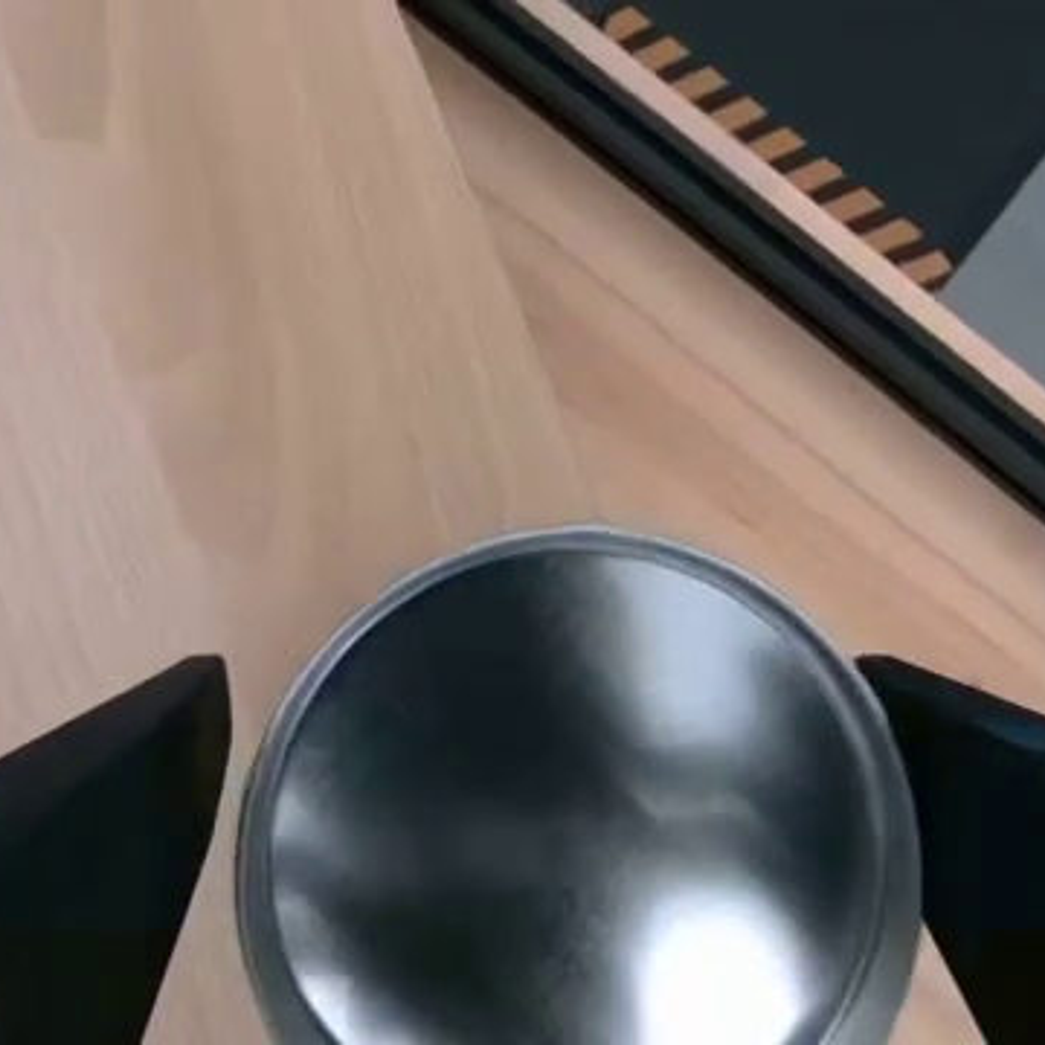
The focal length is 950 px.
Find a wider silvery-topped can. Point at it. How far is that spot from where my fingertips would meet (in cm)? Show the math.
Where the fingertips would meet: at (557, 691), depth ~ 10.9 cm
Wider silvery-topped can: at (576, 831), depth ~ 9.6 cm
Ahead = object depth - fingertip depth = 9.6 - 10.9 = -1.3 cm
Right of the fingertips ~ 0.1 cm
Down from the fingertips ~ 1.2 cm
Distance = sqrt(ahead**2 + right**2 + down**2) = sqrt((-1.3)**2 + 0.1**2 + 1.2**2) = 1.8 cm
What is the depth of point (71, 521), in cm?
19.3
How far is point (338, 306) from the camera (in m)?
0.198
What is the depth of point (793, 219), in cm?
33.2
